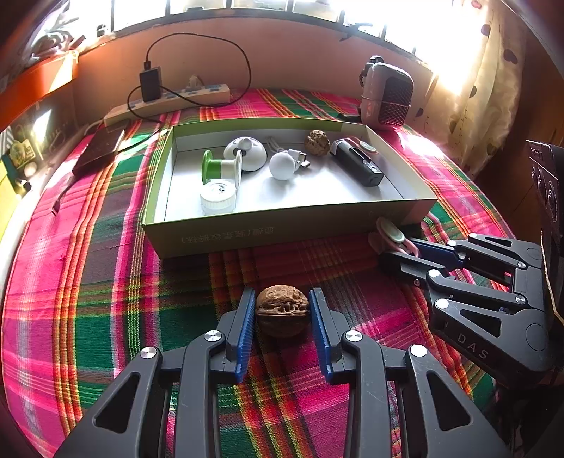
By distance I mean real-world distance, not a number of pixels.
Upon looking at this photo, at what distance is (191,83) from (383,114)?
1.197 feet

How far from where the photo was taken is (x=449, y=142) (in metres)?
0.542

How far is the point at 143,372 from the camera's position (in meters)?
0.053

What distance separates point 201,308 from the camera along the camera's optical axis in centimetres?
12.0

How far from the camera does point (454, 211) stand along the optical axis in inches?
8.64

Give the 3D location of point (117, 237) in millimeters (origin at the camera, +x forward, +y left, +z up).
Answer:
(140, 134, 1)

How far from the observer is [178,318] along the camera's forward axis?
0.113 m

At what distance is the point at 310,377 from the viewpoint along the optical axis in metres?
0.102

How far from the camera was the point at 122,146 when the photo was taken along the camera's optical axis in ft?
0.734

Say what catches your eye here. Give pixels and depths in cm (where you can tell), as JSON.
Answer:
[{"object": "shallow green-edged box", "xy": [282, 233], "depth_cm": 14.4}, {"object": "white round lidded jar", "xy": [218, 197], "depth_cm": 14.7}, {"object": "green thread spool", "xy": [220, 171]}, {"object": "white ball-shaped knob", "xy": [282, 166], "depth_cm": 18.4}, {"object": "white dome-shaped gadget", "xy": [246, 148]}, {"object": "power strip", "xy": [169, 103], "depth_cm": 29.6}]

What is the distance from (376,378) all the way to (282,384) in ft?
0.206

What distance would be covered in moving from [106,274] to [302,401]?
0.155 meters

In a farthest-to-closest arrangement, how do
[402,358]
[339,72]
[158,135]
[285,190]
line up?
1. [339,72]
2. [158,135]
3. [285,190]
4. [402,358]

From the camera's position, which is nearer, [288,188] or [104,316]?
[104,316]

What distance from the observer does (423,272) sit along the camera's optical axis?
0.117m

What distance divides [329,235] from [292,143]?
5.53 inches

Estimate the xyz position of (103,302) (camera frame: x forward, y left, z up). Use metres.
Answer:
(0.107, 0.123, -0.044)

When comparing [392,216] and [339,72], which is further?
[339,72]
